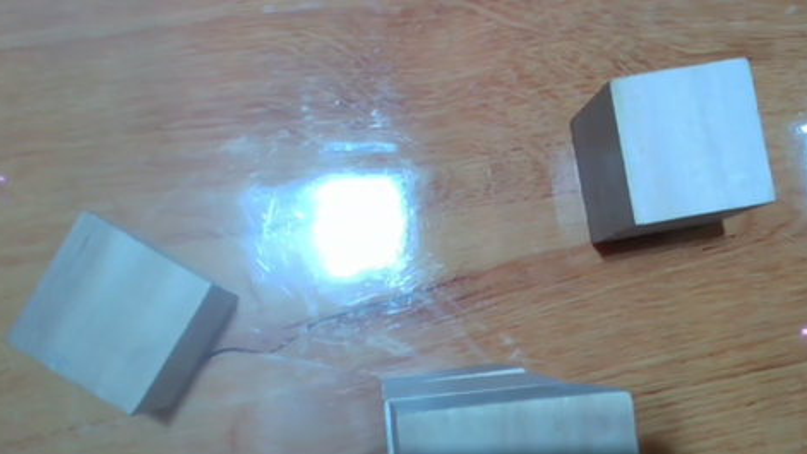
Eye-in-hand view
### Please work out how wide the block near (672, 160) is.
about 7.8 centimetres

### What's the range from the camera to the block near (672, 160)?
about 31.3 centimetres

